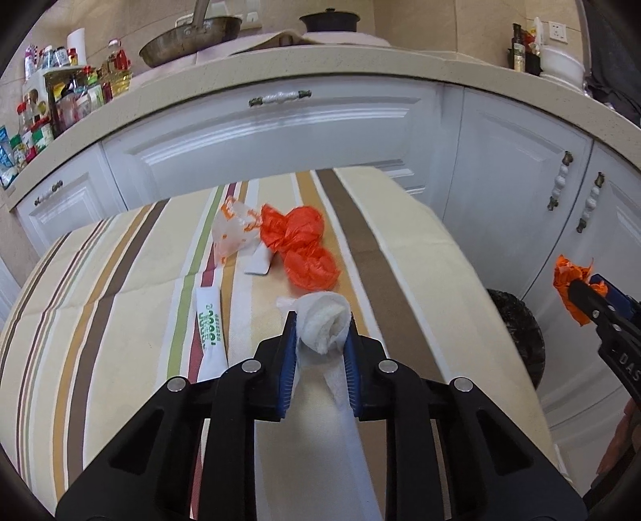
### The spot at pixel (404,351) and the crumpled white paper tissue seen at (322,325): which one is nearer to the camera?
The crumpled white paper tissue seen at (322,325)

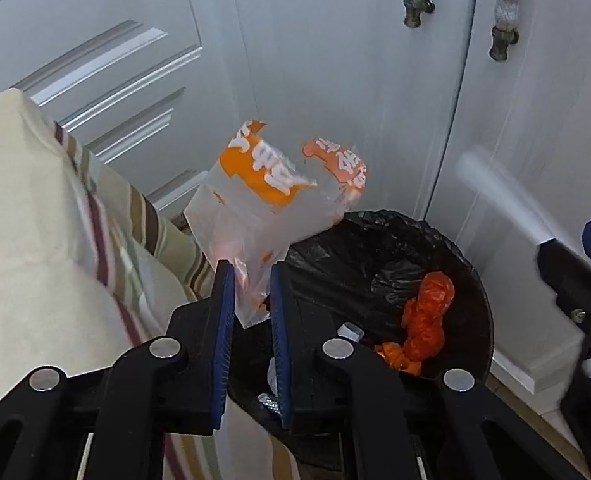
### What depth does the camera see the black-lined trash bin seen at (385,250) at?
Approximately 45.1 centimetres

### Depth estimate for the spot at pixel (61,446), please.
Approximately 5.6 centimetres

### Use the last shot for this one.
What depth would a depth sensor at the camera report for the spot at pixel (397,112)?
Approximately 38.0 centimetres

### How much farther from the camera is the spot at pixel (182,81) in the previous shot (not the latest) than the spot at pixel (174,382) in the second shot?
22.9 centimetres

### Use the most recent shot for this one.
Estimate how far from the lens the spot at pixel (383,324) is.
Approximately 43.3 centimetres

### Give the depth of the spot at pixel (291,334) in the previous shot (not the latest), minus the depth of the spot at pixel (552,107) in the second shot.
-14.0 centimetres

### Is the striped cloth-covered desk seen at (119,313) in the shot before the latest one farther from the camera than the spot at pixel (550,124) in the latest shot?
No

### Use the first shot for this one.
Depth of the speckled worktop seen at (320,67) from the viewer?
Approximately 36.7 centimetres

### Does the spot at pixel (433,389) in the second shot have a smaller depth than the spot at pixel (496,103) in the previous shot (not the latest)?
Yes

